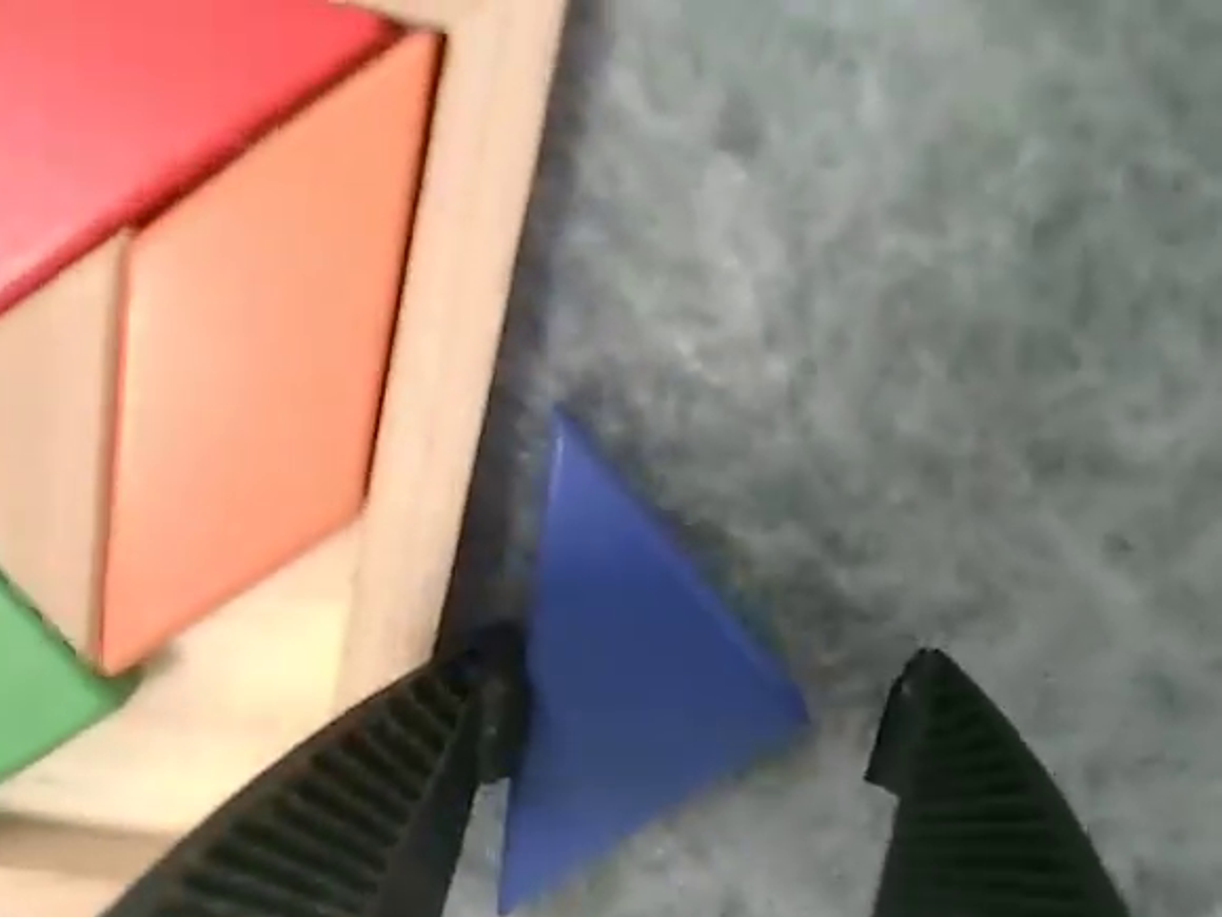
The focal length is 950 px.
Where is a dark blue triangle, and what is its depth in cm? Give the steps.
Position in the image: (622, 635)
Endpoints: (525, 661), (800, 692)
Size in pixels = √((800 − 525)² + (692 − 661)²) = 277 px
True size ≈ 3.2 cm
Distance from the camera = focal length × true size / size in pixels = 950 × 3.2 / 277 = 11.0 cm
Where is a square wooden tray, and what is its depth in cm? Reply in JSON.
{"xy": [454, 380], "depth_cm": 9.8}
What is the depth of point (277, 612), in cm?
11.2
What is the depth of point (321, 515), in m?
0.103
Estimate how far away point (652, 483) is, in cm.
11.2
